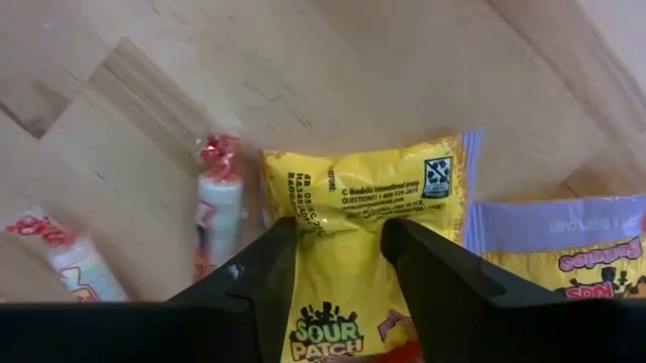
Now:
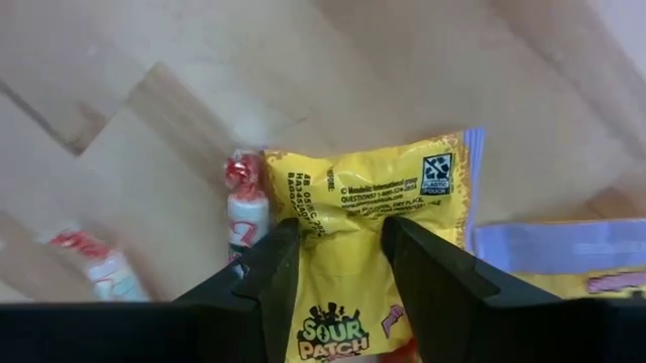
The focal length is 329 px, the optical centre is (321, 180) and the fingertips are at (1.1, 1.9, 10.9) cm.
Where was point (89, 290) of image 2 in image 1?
[55, 279]
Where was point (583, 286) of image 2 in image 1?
[557, 264]
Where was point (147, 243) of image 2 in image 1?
[117, 229]
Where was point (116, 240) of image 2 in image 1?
[83, 227]
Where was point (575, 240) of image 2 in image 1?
[552, 219]
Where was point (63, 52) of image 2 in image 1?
out of view
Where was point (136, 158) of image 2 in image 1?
[101, 140]
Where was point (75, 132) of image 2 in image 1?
[35, 114]
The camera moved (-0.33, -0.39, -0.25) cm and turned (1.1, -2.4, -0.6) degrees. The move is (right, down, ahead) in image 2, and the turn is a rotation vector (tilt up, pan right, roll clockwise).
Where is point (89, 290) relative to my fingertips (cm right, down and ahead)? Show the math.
In image 1: (55, 279)
Lens distortion: small, but the point shifts too little to triangulate reliably
Depth ≈ 11.7 cm
Right of the camera ≈ -8.4 cm
Down from the camera ≈ 4.0 cm
From the fingertips = (right, down, depth) - fingertips = (-8.4, 4.0, 11.7) - (1.1, 1.9, 10.9) = (-9.5, 2.1, 0.8) cm
Is that point where the fingertips would close? no
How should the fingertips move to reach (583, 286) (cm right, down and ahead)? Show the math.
In image 1: (557, 264)
Lens distortion: small
Without the rotation = (557, 264) rotated by (-1.1, 2.4, 0.6) degrees = (579, 276)
Parallax in y = 276 - 286 = -10 px
Pixels from centre = 276 - 180 = 96 px
Depth = (focal length × move down - pixels from centre × move ahead) / parallax = (329 × (-0.39) - 96 × (-0.25)) / (-10) = (-128.31 - (-24)) / (-10) = -104.31 / (-10) = 10.4 cm
Right of the camera = (x - centre x) × depth / focal length = (583 - 321) × 10.4 / 329 = 8.3 cm
Down from the camera = (y - centre y) × depth / focal length = (286 - 180) × 10.4 / 329 = 3.4 cm
From the fingertips = (right, down, depth) - fingertips = (8.3, 3.4, 10.4) - (1.1, 1.9, 10.9) = (7.2, 1.5, -0.5) cm
Is that point where the fingertips would close? no
